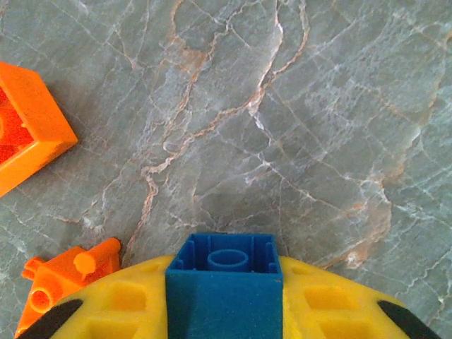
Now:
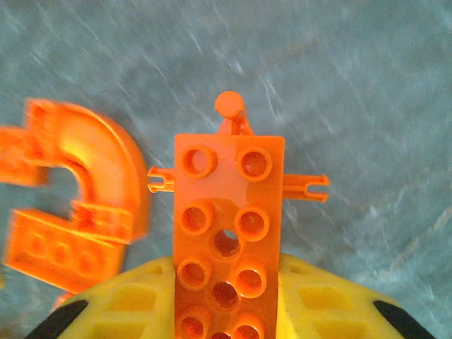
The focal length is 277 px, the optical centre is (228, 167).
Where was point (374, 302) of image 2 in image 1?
on the gripper
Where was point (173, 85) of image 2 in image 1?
out of view
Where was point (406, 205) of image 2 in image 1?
[110, 206]
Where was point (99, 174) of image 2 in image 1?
out of view
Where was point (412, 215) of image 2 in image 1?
[118, 214]
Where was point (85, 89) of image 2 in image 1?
out of view
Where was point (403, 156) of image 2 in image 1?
[91, 157]
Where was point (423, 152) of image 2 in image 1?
[106, 147]
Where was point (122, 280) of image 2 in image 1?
on the gripper
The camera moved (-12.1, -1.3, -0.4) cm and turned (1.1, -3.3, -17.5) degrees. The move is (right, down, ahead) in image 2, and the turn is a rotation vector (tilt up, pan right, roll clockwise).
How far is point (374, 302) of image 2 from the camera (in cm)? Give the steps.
Same point in image 1: it moves with the camera, so can't triangulate
Estimated depth ≈ 6.3 cm
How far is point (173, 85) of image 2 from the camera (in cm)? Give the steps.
Same point in image 1: out of view, so can't triangulate
Estimated depth ≈ 14.2 cm
